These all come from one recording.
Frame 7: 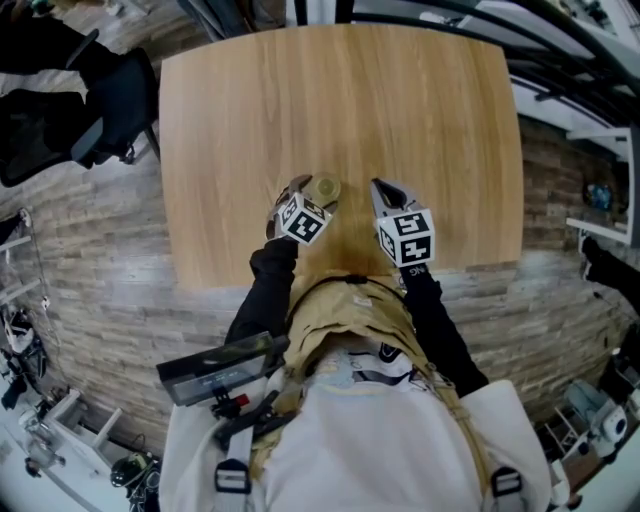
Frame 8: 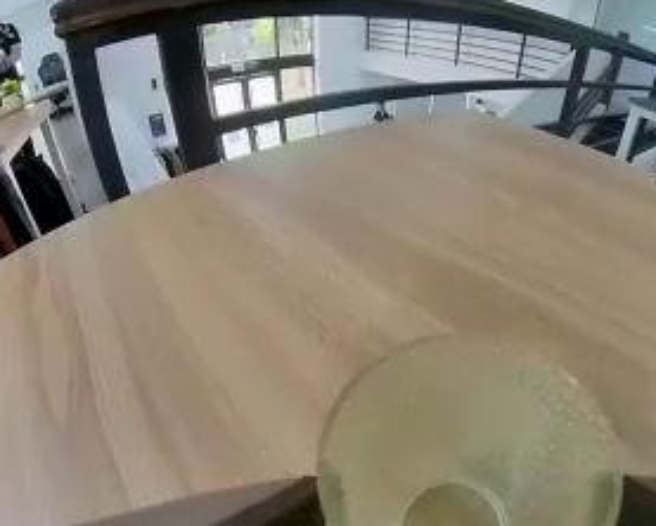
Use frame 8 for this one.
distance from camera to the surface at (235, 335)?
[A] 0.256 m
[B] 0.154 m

[A] 0.256 m

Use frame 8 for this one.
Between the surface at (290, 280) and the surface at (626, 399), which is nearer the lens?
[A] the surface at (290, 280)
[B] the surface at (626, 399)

[B] the surface at (626, 399)

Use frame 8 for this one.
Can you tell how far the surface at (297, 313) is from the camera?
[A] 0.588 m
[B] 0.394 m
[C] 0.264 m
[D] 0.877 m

[C] 0.264 m

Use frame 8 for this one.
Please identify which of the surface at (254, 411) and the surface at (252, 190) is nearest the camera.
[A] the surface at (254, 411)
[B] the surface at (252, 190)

[A] the surface at (254, 411)

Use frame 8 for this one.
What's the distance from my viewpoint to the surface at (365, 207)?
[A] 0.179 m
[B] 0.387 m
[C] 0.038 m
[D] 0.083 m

[B] 0.387 m

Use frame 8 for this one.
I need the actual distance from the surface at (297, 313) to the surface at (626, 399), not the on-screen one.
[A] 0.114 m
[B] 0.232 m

[B] 0.232 m

